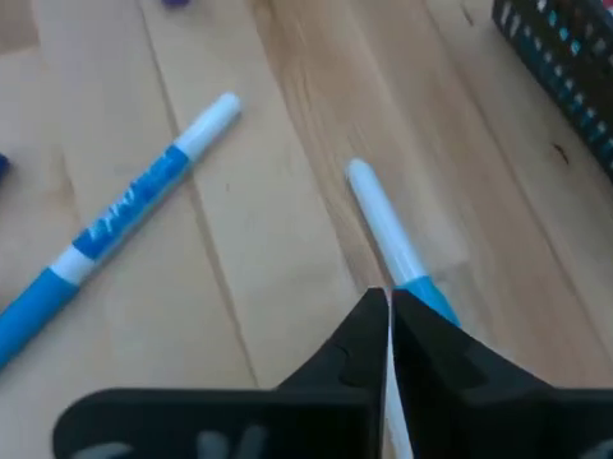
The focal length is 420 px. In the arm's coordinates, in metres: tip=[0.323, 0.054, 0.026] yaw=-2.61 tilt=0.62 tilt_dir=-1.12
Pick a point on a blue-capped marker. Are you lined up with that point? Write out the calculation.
Blue-capped marker: at (411, 278)
Going straight down, the gripper lands at: (370, 312)
Offset right in the picture ~ 0.014 m
Offset up in the picture ~ 0.012 m
Picture right, in the arm's axes = (cos(yaw), sin(yaw)) = (cos(-2.61), sin(-2.61)) = (-0.862, -0.507)
Picture up, in the arm's axes = (-sin(yaw), cos(yaw)) = (0.507, -0.862)
Move = offset right * picture right + offset up * picture up = 0.014 * (-0.862, -0.507) + 0.012 * (0.507, -0.862) = (-0.006, -0.017) m
New position = tip + move = (0.323, 0.054) + (-0.006, -0.017) = (0.317, 0.037) m
Length of the move = sqrt((-0.006)**2 + (-0.017)**2) = 0.018 m
Lined up (within 0.02 m)? 0.018 < 0.02, so yes
